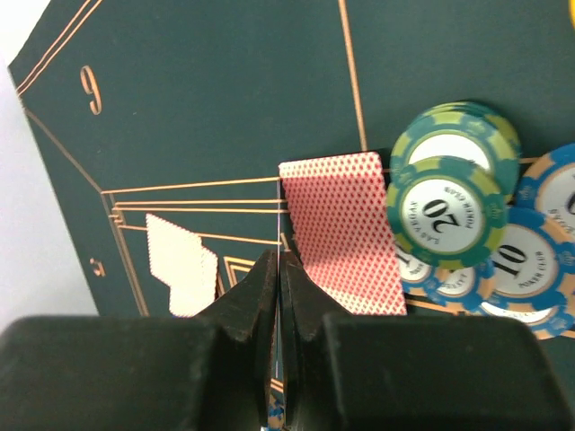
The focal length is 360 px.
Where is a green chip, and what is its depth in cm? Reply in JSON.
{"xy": [446, 206], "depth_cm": 11.6}
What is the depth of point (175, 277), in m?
0.32
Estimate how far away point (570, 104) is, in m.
0.10
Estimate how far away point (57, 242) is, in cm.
58.3
